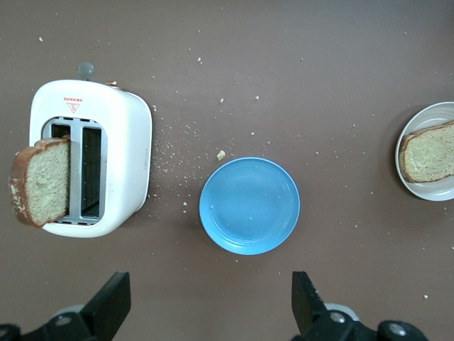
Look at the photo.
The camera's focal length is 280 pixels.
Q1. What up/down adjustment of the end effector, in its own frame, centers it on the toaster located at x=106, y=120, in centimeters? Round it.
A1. 12 up

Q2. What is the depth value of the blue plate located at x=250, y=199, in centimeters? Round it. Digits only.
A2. 56

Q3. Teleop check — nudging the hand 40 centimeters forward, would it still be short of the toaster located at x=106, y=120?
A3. no

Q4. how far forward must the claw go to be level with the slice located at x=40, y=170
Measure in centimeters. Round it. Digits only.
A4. 17

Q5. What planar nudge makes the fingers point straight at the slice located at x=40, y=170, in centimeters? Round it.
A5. 22 to the left, 5 up

